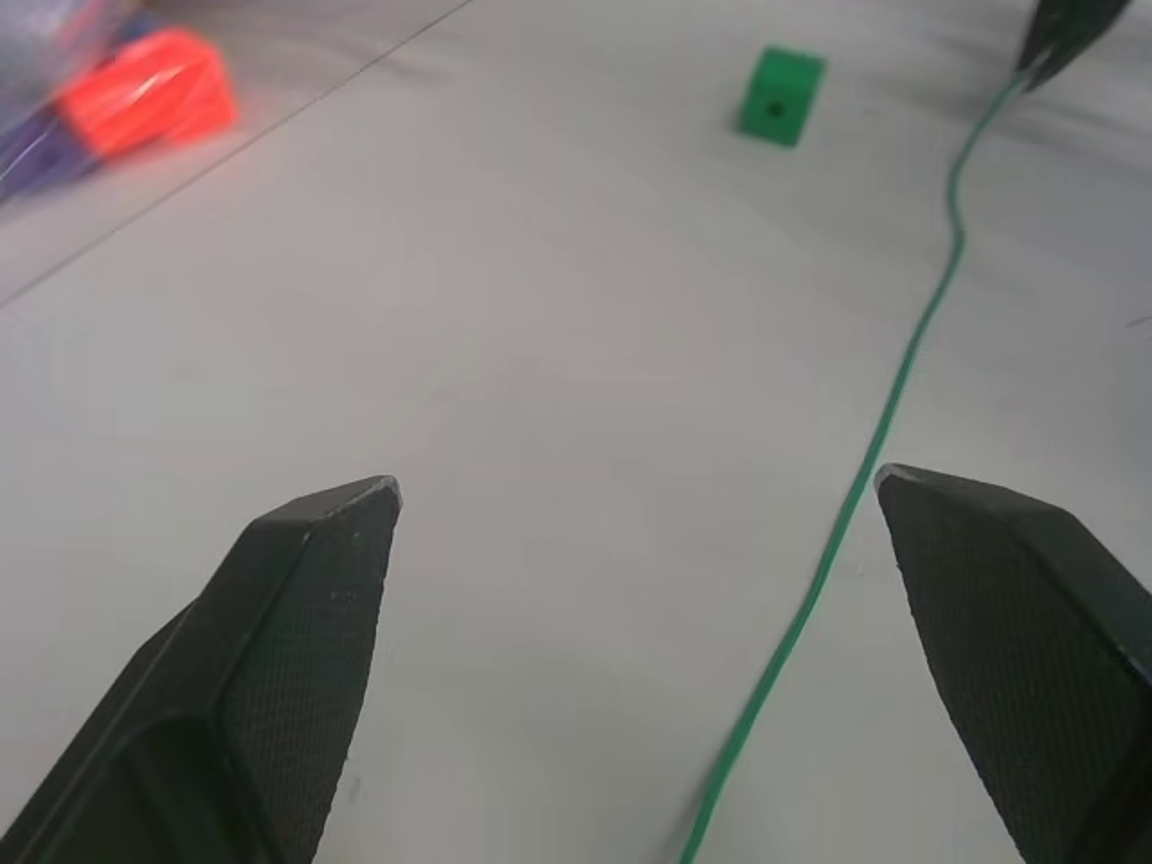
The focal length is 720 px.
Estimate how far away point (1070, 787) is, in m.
0.063
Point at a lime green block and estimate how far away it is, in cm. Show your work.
Position in the image: (785, 80)
Edge pixels: (749, 85), (812, 106)
Apparent size = √((812 - 749)² + (106 - 85)²) = 66 px
Actual size ≈ 2.9 cm
Depth = focal length × actual size / apparent size = 720 × 2.9 / 66 = 31.6 cm
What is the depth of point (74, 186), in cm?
29.9
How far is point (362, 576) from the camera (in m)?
0.087
